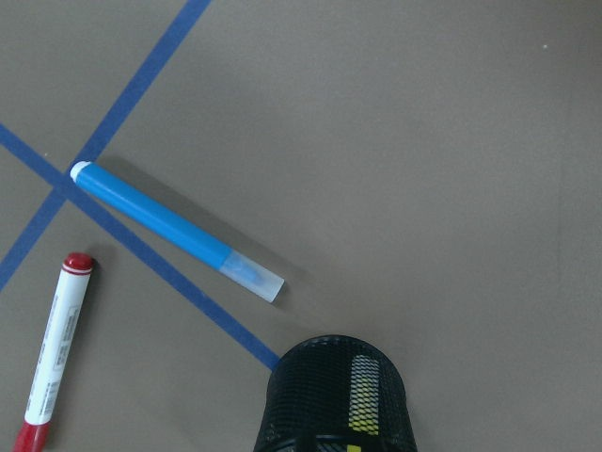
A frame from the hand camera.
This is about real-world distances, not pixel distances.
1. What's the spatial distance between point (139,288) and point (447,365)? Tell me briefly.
They're about 18.7 centimetres apart.
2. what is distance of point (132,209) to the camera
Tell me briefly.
Its depth is about 24.0 centimetres.
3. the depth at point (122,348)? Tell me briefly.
It's 26.8 centimetres away.
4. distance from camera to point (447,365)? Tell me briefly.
Around 25.1 centimetres.
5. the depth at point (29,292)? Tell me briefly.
That's 26.8 centimetres.
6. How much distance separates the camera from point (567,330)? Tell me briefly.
Maybe 24.1 centimetres.
